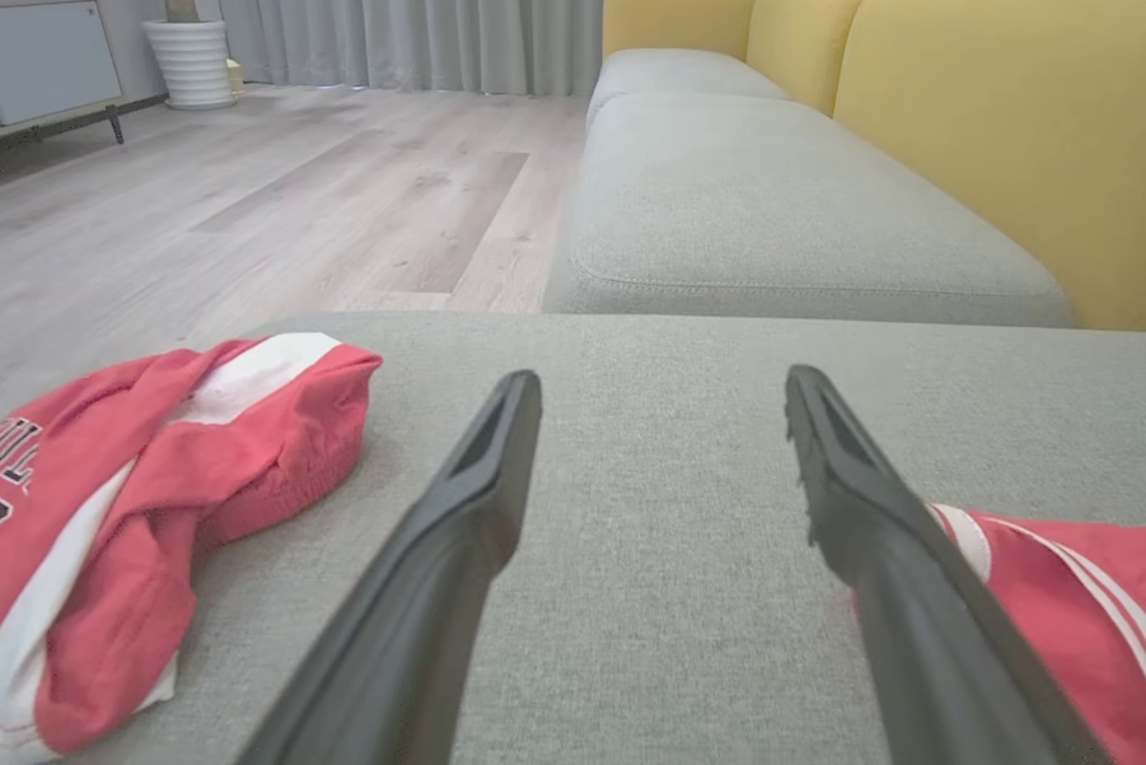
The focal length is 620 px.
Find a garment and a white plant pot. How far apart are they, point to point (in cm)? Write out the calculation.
Garment: at (169, 455), depth ~ 23.9 cm
White plant pot: at (186, 43), depth ~ 267.6 cm
Gap in the image plane ~ 233.5 cm
Depth gap = 267.6 - 23.9 = 243.7 cm
Distance = sqrt(gap in the image plane**2 + depth gap**2) = sqrt(233.5**2 + 243.7**2) = 337.5 cm
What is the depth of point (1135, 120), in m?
0.635
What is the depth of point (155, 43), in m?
2.679
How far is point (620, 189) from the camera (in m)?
0.804
